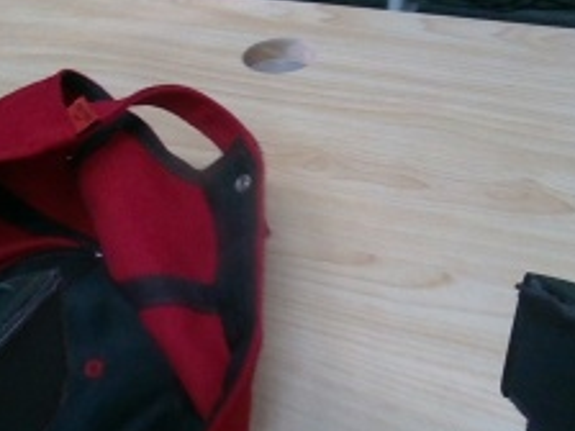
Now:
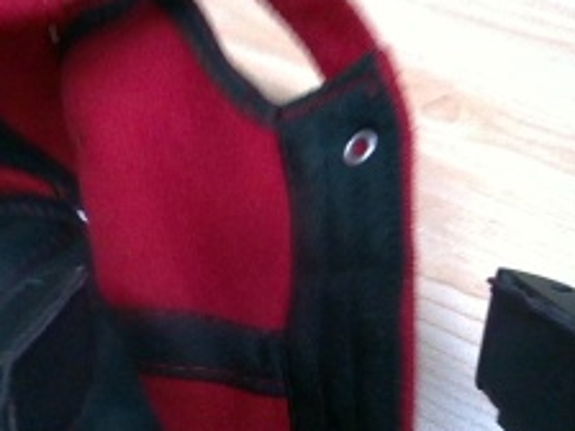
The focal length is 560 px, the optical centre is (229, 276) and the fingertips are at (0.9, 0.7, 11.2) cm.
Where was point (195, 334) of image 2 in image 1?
[164, 285]
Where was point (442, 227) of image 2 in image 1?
[319, 229]
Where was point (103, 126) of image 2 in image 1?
[104, 197]
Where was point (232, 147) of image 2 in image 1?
[176, 195]
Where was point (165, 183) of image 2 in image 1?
[142, 218]
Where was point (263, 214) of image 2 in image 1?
[197, 225]
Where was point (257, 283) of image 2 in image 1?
[197, 258]
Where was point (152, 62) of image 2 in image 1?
[126, 160]
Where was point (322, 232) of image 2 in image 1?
[226, 228]
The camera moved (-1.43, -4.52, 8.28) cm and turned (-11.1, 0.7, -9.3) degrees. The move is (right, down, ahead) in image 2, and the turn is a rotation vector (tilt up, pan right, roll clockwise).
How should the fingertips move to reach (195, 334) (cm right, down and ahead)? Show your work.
Same point in image 1: (164, 285)
Lens distortion: small
Without the rotation = (164, 285) rotated by (11.1, -0.7, 9.3) degrees = (164, 164)
Parallax in y = 164 - 334 = -170 px
Pixels from centre = 164 - 276 = -112 px
Depth = (focal length * move down - pixels from centre * move ahead) / parallax = (560 * (-4.52) - (-112) * 8.28) / (-170) = (-2531.2 - (-927.36)) / (-170) = -1603.84 / (-170) = 9.4 cm
Right of the camera = (x - centre x) * depth / focal length = (195 - 229) * 9.4 / 560 = -0.6 cm
Down from the camera = (y - centre y) * depth / focal length = (334 - 276) * 9.4 / 560 = 1.0 cm
From the fingertips = (right, down, depth) - fingertips = (-0.6, 1.0, 9.4) - (0.9, 0.7, 11.2) = (-1.5, 0.3, -1.8) cm
Would the fingertips close on that exact spot? yes
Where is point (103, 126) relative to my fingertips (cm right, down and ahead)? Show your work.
Same point in image 1: (104, 197)
Lens distortion: small
Without the rotation = (104, 197) rotated by (11.1, -0.7, 9.3) degrees = (114, 61)
Parallax in y = 61 - 126 = -65 px
Pixels from centre = 61 - 276 = -215 px
Depth = (focal length * move down - pixels from centre * move ahead) / parallax = (560 * (-4.52) - (-215) * 8.28) / (-65) = (-2531.2 - (-1780.2)) / (-65) = -751 / (-65) = 11.6 cm
Right of the camera = (x - centre x) * depth / focal length = (103 - 229) * 11.6 / 560 = -2.6 cm
Down from the camera = (y - centre y) * depth / focal length = (126 - 276) * 11.6 / 560 = -3.1 cm
From the fingertips = (right, down, depth) - fingertips = (-2.6, -3.1, 11.6) - (0.9, 0.7, 11.2) = (-3.5, -3.8, 0.4) cm
Would the fingertips close on that exact spot? no
